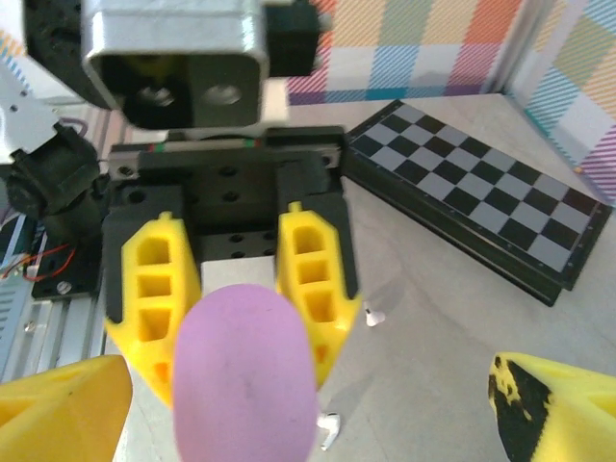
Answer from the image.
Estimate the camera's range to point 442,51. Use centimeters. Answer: Around 73.4 centimeters
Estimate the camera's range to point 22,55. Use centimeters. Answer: Around 59.4 centimeters
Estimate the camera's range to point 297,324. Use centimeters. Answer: Around 11.4 centimeters
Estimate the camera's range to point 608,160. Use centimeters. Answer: Around 59.8 centimeters
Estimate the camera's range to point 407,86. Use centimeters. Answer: Around 78.0 centimeters
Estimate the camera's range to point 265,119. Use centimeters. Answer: Around 15.1 centimeters
